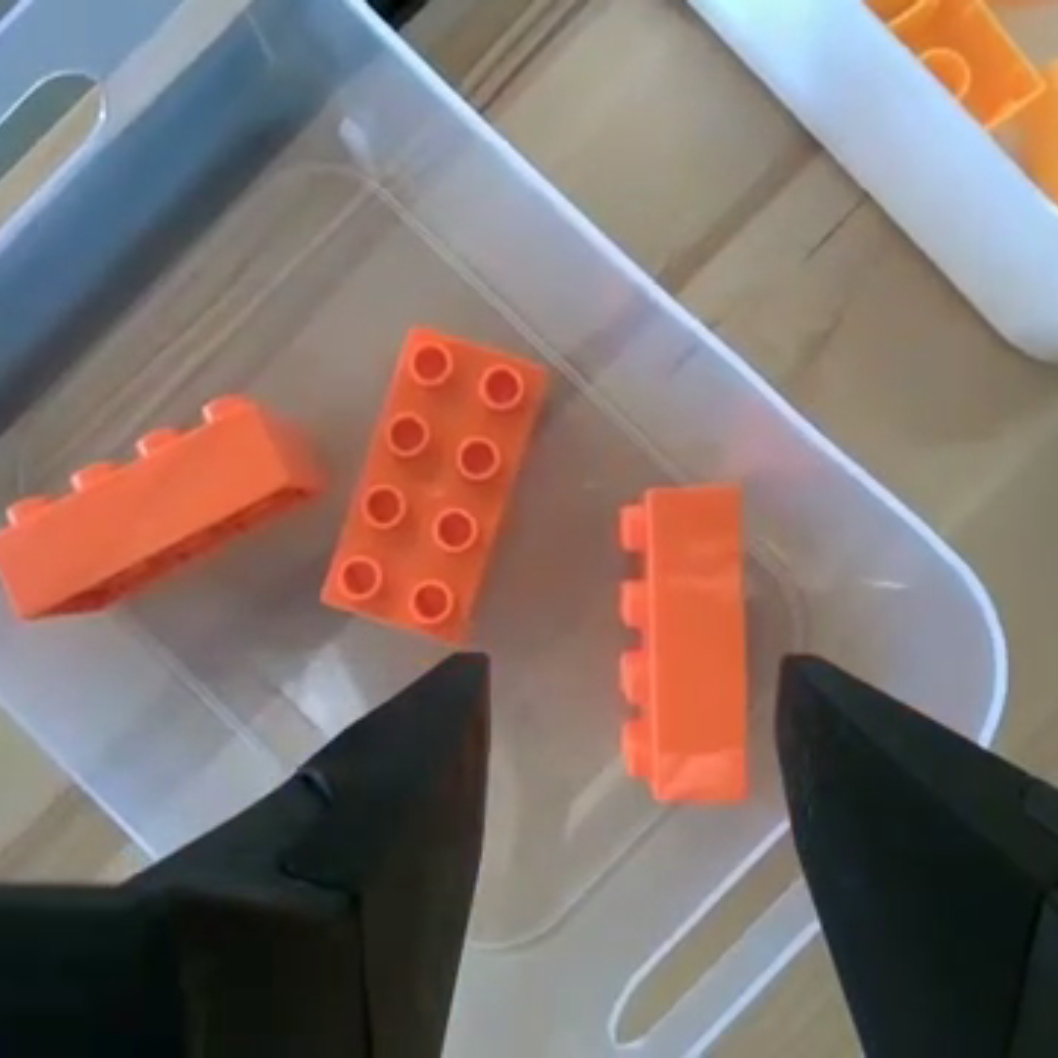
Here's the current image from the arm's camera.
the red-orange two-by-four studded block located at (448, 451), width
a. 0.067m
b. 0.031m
b
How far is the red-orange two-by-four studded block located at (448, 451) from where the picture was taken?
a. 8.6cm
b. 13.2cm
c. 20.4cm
c
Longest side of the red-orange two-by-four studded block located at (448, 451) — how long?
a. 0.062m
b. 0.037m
a
